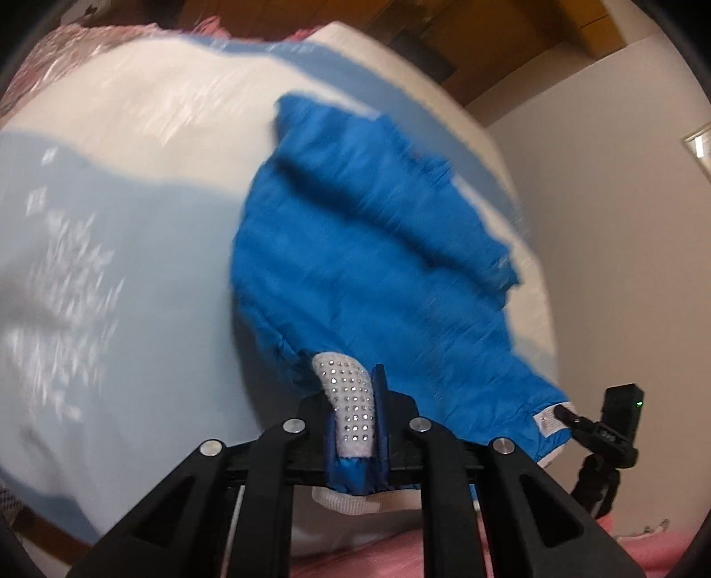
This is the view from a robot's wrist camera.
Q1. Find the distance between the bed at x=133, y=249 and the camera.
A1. 181 mm

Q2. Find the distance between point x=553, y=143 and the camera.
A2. 1197 mm

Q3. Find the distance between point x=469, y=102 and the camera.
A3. 2086 mm

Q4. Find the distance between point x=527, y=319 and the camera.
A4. 590 mm

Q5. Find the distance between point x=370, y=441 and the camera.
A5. 89 mm

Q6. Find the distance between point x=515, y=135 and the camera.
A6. 1501 mm

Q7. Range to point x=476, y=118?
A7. 1943 mm

